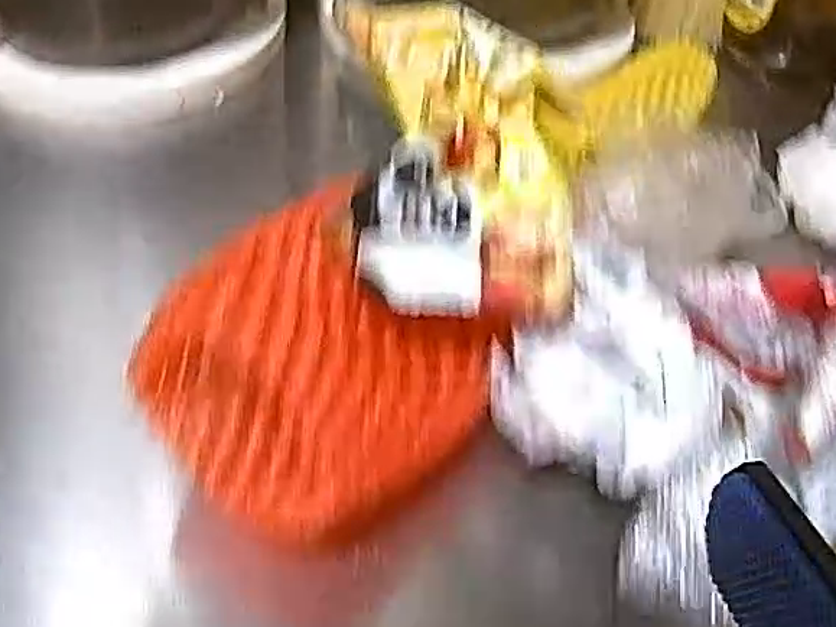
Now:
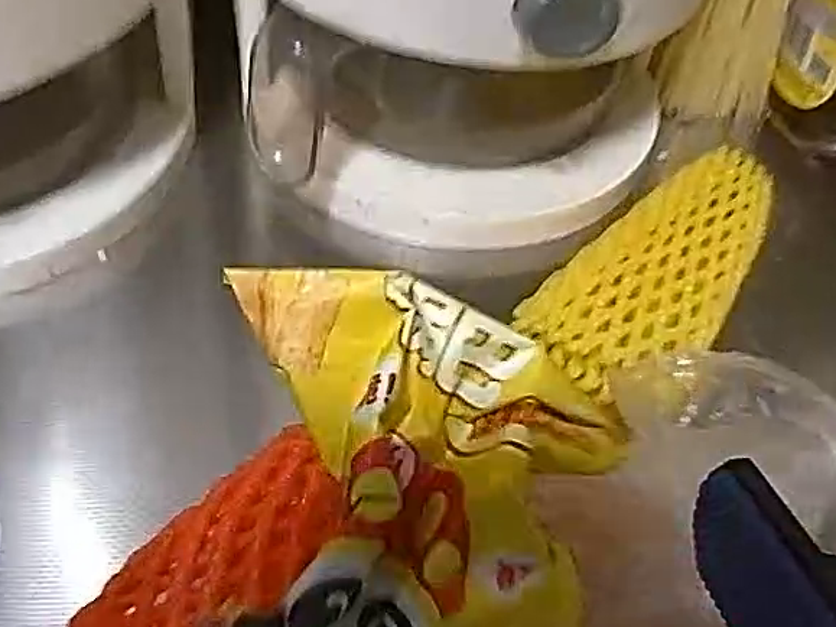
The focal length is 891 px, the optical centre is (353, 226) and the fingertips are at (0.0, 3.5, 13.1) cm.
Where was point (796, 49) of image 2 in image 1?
out of view
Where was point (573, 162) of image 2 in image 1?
[567, 52]
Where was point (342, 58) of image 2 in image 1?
out of view
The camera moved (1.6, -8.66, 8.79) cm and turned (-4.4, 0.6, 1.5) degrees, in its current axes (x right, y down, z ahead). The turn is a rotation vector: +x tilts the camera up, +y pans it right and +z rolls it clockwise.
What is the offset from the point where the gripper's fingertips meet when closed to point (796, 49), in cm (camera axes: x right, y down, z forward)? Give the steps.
Match in image 1: out of view, so can't triangulate
Depth ≈ 30.1 cm
Right of the camera ≈ 16.7 cm
Down from the camera ≈ -6.6 cm
Offset = (right, down, depth) - fingertips = (16.7, -6.6, 30.1) - (0.0, 3.5, 13.1) = (16.7, -10.1, 17.0) cm
Between the fingers? no
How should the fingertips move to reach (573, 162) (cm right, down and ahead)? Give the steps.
Match in image 1: (567, 52)
Lens distortion: small
Without the rotation = (567, 52) rotated by (4.4, -0.6, -1.5) degrees = (555, -25)
Parallax in y = -25 - 162 = -187 px
Pixels from centre = -25 - 226 = -251 px
Depth = (focal length × move down - pixels from centre × move ahead) / parallax = (891 × (-8.66) - (-251) × 8.79) / (-187) = (-7716.06 - (-2206.29)) / (-187) = -5509.77 / (-187) = 29.5 cm
Right of the camera ≈ 7.5 cm
Down from the camera ≈ -2.2 cm
Offset = (right, down, depth) - fingertips = (7.5, -2.2, 29.5) - (0.0, 3.5, 13.1) = (7.5, -5.7, 16.4) cm
Between the fingers? no
